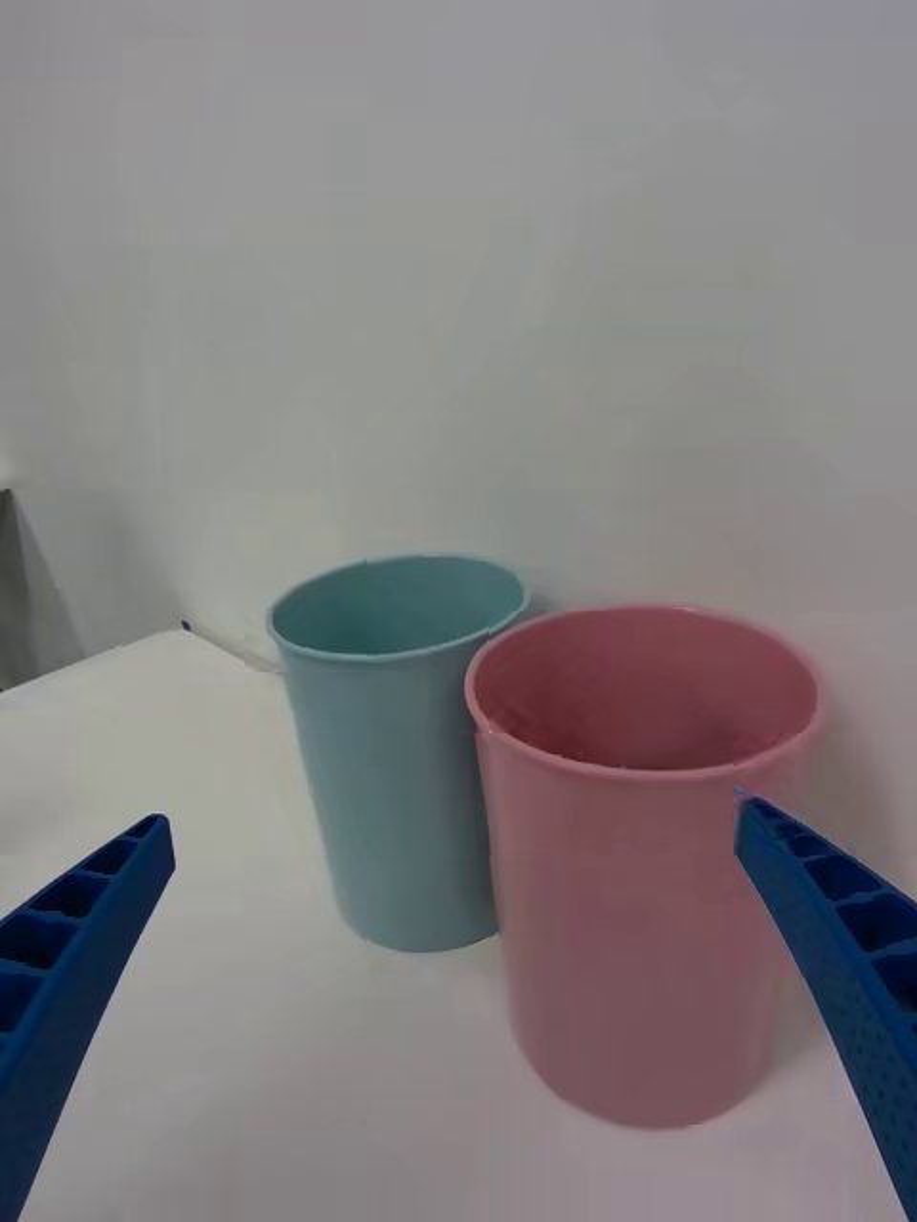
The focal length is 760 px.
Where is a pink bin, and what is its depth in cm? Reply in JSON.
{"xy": [640, 862], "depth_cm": 30.2}
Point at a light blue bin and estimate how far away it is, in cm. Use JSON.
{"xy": [398, 745], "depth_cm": 41.6}
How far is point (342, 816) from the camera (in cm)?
45.6
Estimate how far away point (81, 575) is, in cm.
131.5
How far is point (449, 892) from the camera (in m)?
0.47
